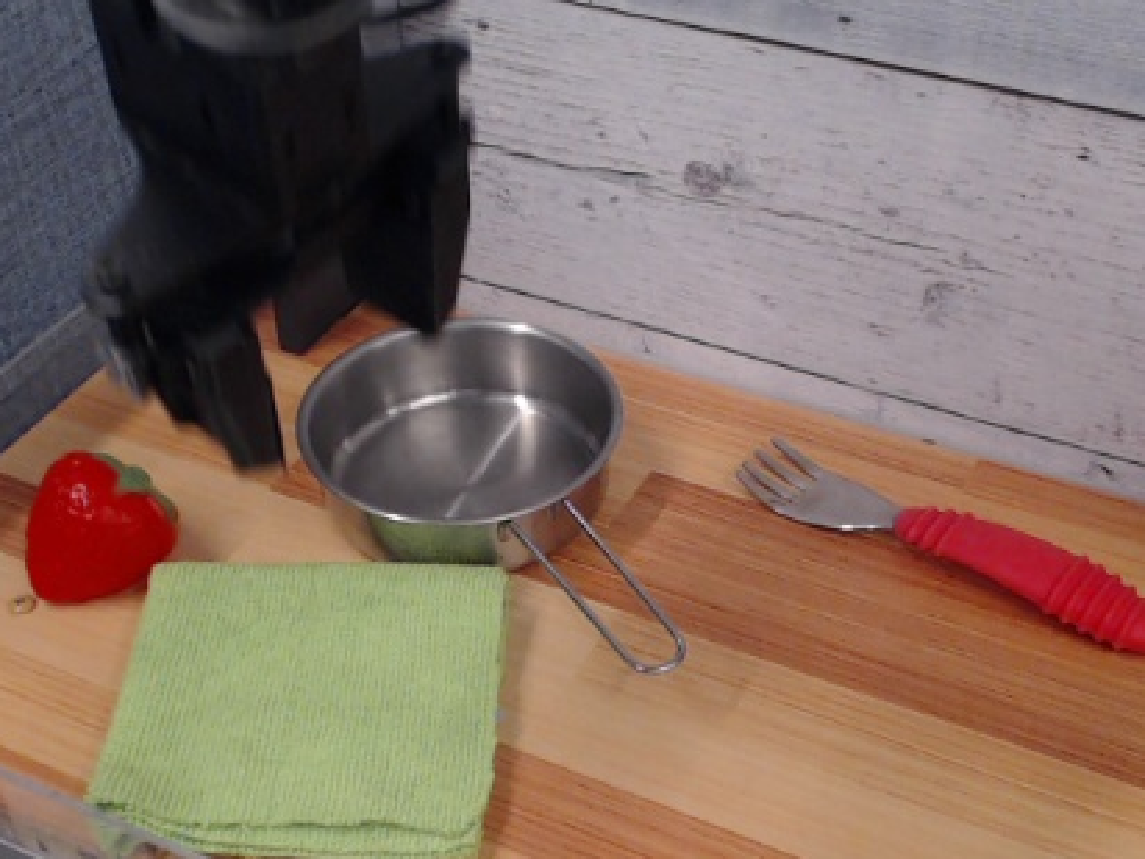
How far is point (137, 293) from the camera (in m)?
0.32
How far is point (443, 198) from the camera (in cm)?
37.1
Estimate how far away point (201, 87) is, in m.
0.32
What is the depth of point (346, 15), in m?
0.30
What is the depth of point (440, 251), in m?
0.38
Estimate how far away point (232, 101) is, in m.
0.31
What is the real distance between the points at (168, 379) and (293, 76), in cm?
6.8
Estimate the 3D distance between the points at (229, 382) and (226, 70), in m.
0.07
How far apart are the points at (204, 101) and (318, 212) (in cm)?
3.1
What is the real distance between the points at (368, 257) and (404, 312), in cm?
1.6
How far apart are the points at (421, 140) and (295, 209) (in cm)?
4.5
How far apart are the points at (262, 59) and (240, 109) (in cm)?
1.8
